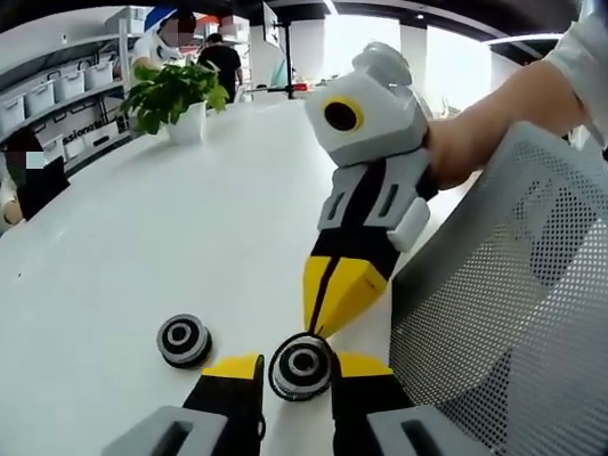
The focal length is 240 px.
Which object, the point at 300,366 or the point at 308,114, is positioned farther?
the point at 308,114

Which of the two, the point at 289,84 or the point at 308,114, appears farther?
the point at 289,84

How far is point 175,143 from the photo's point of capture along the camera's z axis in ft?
2.299

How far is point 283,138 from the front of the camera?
0.626 meters

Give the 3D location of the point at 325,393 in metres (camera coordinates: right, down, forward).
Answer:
(0.014, 0.112, 0.135)

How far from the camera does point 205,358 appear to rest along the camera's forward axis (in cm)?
15.2

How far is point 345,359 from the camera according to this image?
9.5 cm

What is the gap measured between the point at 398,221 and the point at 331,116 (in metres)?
0.081

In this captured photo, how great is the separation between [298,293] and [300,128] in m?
0.642

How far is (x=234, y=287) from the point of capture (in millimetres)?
214

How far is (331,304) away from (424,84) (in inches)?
221.92

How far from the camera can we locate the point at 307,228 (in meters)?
0.287

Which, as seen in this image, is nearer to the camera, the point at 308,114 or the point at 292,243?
the point at 308,114

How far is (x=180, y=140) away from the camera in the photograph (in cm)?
68.8

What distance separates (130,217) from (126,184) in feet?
0.691

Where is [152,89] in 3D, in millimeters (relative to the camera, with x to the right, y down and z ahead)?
(-434, -407, 508)

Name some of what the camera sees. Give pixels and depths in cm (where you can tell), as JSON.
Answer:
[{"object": "clamped wheel", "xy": [302, 368], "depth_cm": 13.4}, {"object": "mesh chair", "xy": [517, 309]}]

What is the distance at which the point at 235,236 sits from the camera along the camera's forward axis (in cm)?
27.7
